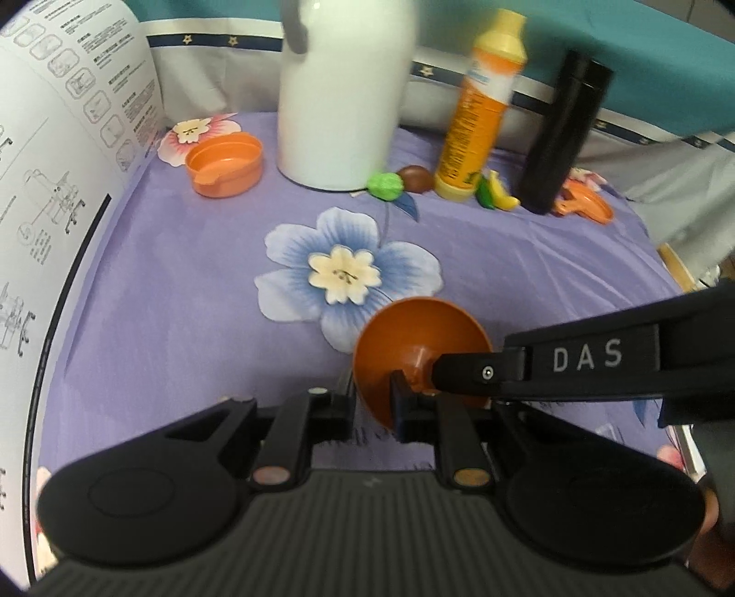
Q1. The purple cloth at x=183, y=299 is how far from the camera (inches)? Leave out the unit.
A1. 10

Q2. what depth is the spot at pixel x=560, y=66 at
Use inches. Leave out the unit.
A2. 13

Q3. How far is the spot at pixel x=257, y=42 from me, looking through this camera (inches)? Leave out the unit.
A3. 14

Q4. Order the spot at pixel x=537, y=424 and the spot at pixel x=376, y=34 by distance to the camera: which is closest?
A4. spot at pixel x=537, y=424

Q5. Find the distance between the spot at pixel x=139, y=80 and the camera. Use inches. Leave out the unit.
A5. 13

